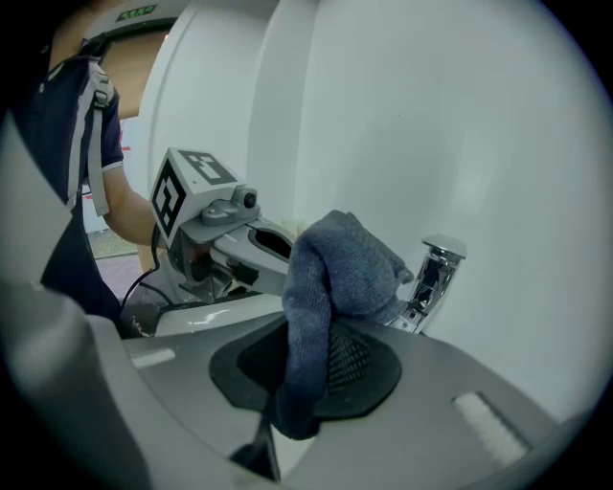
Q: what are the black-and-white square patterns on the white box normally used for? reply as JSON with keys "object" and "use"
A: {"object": "black-and-white square marker", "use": "letting a camera track position and orientation"}
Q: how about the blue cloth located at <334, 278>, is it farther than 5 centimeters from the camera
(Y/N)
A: Y
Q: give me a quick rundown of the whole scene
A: A wide-angle view along a grey gripper shows a bunched blue-grey cloth in front of plain white walls. Behind it is a second device carrying a white box with black-and-white square markers, and a person in a dark short-sleeved top stands at the left. A shiny cylindrical fitting is on the right.
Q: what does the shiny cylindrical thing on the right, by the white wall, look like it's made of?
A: It looks like polished metal, probably chrome-finished.
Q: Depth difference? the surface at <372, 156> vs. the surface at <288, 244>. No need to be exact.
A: around 11 centimeters
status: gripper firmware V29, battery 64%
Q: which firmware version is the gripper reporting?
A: V29
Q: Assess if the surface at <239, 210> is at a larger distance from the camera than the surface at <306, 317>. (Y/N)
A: Y
